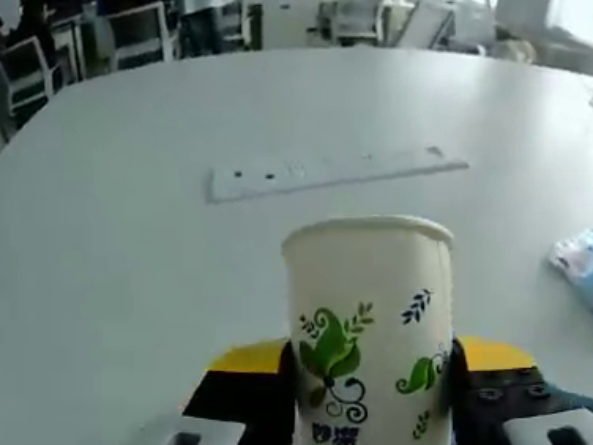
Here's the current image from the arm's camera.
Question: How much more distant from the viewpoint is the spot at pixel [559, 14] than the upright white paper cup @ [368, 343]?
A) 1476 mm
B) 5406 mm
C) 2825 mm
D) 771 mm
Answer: A

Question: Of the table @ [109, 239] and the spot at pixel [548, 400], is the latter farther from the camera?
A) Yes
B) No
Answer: B

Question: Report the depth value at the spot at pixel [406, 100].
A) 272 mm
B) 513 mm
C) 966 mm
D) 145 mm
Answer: B

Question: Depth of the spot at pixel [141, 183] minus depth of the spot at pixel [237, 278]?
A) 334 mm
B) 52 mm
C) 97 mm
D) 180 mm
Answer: C

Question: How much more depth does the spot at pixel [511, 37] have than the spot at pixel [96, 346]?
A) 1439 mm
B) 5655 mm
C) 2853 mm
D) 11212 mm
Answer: A

